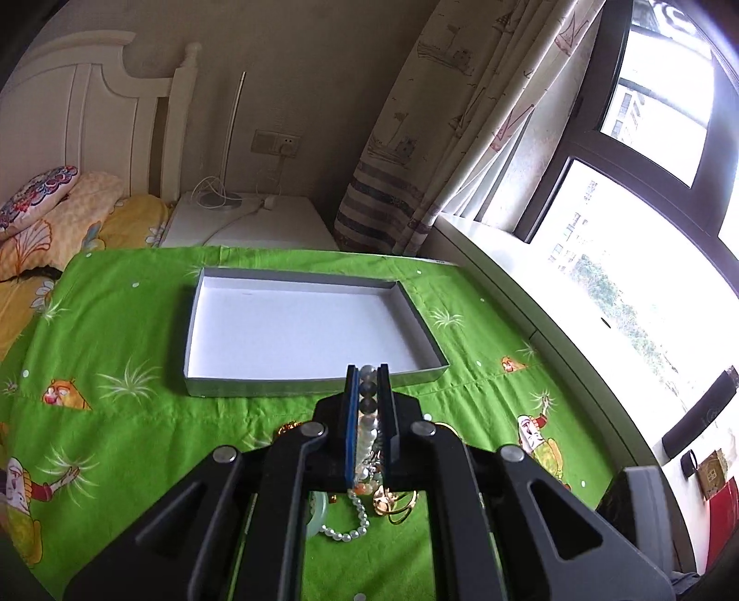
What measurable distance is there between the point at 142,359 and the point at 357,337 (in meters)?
0.262

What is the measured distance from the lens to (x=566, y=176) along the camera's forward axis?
75.2 centimetres

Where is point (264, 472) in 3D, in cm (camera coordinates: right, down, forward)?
(-2.6, 4.3, 6.0)

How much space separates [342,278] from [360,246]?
20.70 inches

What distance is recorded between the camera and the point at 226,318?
30.7cm

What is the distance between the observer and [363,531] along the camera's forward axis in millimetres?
181

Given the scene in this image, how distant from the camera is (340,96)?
2.784 ft

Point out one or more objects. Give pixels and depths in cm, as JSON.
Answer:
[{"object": "shallow grey cardboard box", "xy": [296, 386], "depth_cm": 25.4}]

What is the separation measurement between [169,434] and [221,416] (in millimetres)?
54

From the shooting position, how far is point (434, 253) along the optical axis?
752 millimetres

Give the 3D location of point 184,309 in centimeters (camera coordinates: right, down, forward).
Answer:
(-22.1, 0.7, 29.3)

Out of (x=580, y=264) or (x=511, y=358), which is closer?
(x=511, y=358)

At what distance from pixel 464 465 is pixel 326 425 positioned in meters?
0.044

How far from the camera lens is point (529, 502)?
4.7 centimetres

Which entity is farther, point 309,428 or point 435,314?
point 435,314

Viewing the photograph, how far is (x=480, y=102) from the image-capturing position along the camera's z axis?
543mm

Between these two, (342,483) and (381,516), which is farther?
(381,516)

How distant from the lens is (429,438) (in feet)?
0.246
